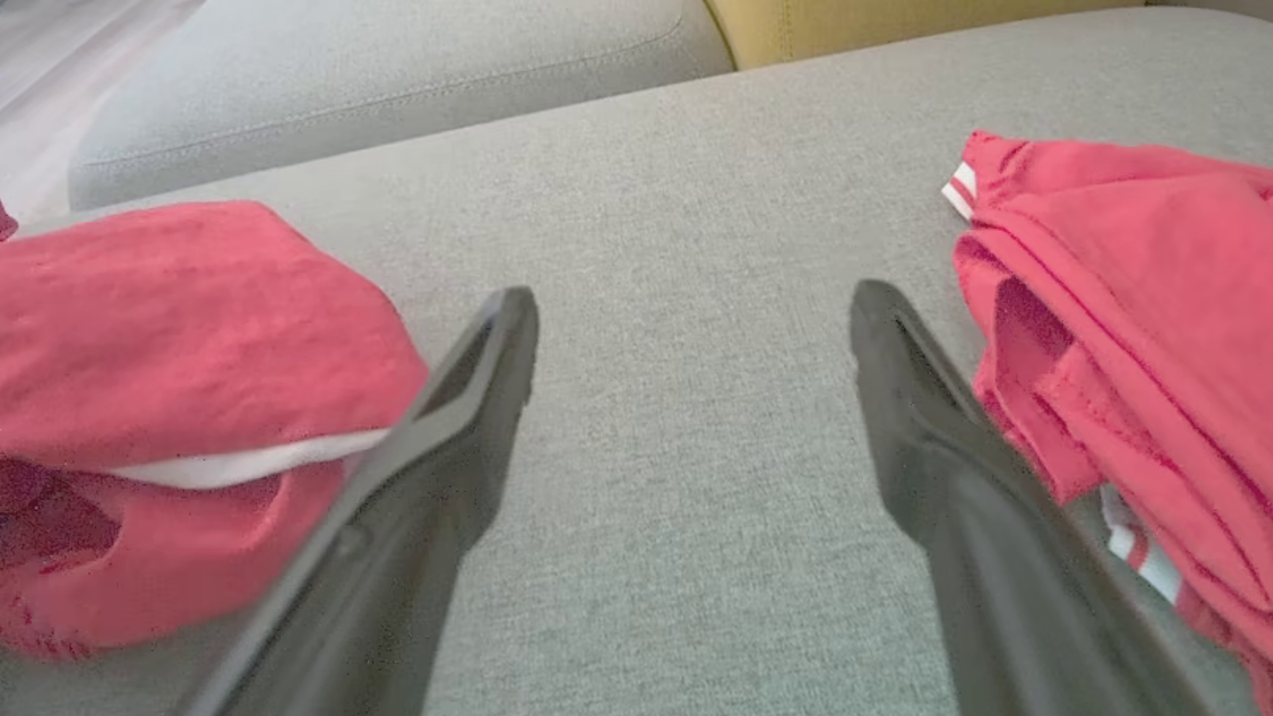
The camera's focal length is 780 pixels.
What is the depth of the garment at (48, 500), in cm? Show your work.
Actual size ~ 10.7 cm
Edge pixels: (47, 656), (50, 232)
Size in the image = sqrt((50 - 47)**2 + (656 - 232)**2) = 424 px
Distance from the camera = focal length * actual size / size in the image = 780 * 10.7 / 424 = 19.7 cm
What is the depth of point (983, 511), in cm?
7.2
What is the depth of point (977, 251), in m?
0.235
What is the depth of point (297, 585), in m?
0.064
